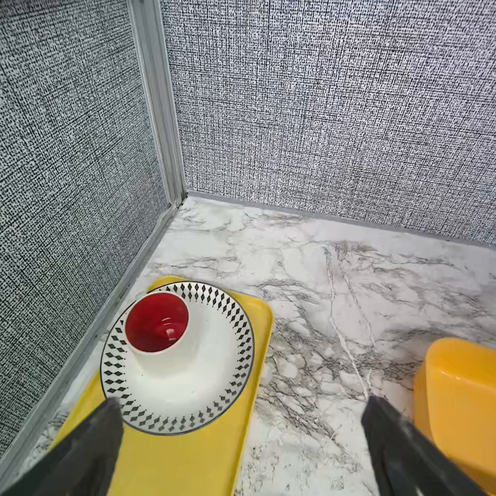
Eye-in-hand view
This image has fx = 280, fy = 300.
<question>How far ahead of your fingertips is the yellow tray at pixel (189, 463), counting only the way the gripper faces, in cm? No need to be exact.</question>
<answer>12 cm</answer>
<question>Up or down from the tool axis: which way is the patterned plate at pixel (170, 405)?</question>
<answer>Down</answer>
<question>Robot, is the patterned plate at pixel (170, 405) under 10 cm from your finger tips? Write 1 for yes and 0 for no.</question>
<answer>0</answer>
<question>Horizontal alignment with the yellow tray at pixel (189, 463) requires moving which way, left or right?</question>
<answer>Left</answer>
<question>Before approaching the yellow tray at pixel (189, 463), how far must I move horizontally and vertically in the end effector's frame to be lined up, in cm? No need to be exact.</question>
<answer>Left 6 cm and down 26 cm</answer>
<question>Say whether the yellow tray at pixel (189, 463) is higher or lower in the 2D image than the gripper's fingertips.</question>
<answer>Lower</answer>
